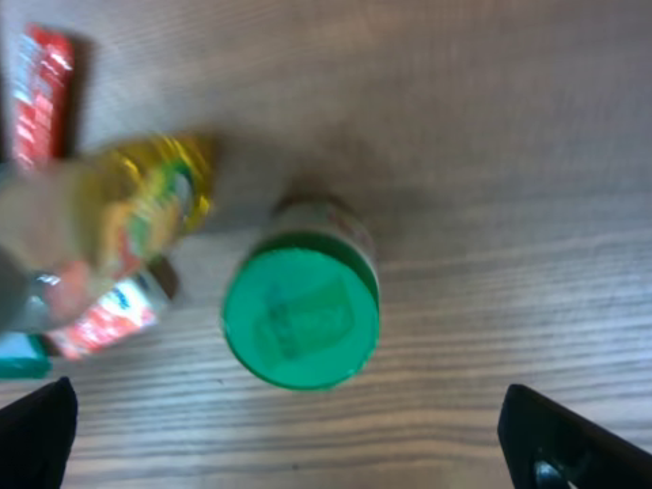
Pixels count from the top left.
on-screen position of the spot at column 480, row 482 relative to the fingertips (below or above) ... below
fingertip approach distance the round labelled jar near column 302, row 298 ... 7.8 cm
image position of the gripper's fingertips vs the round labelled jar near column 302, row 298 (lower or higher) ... lower
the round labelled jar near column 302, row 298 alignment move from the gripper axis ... right 0.5 cm and down 2.1 cm
